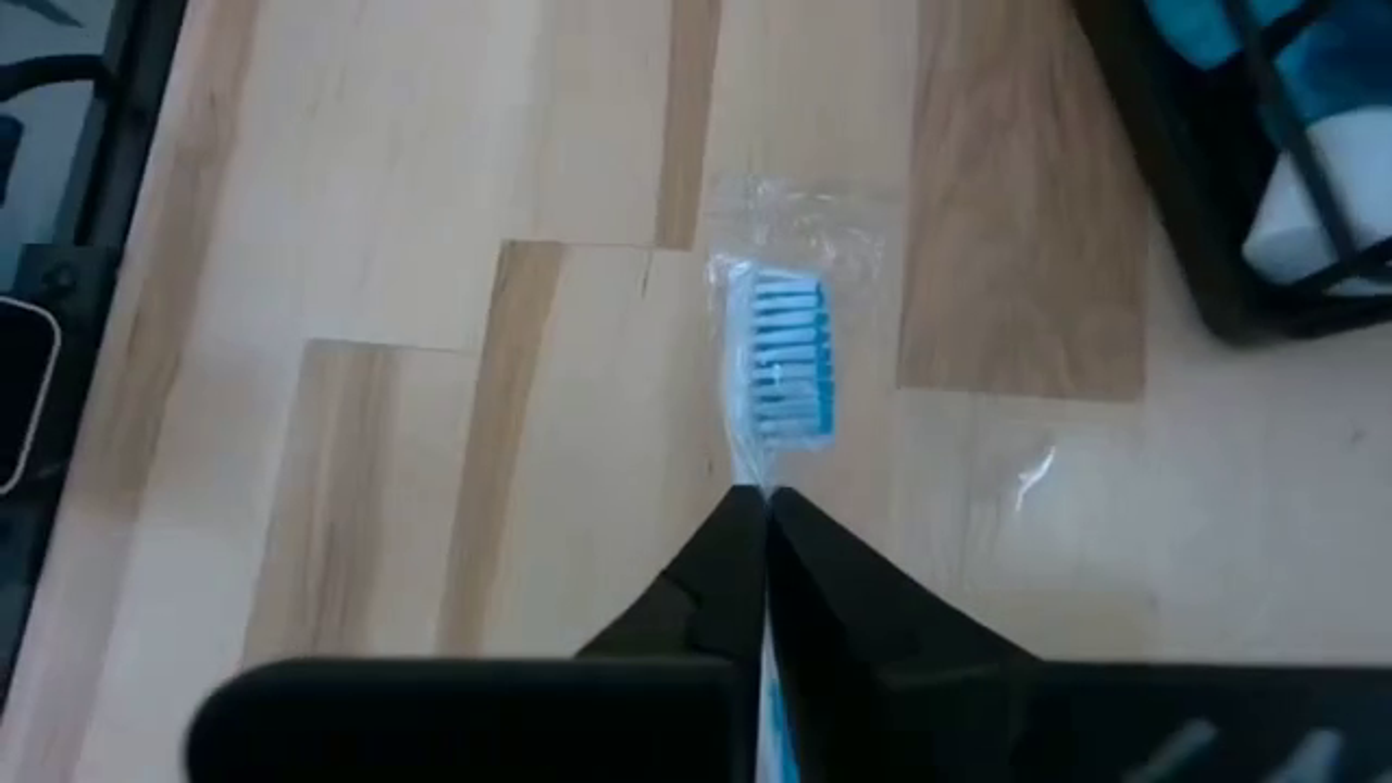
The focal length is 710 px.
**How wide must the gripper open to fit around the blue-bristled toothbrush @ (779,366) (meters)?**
0.022 meters or so.

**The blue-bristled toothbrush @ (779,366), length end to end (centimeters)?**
Best guess, 3.7 centimeters.

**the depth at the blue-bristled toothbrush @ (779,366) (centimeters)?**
Looks like 13.9 centimeters.

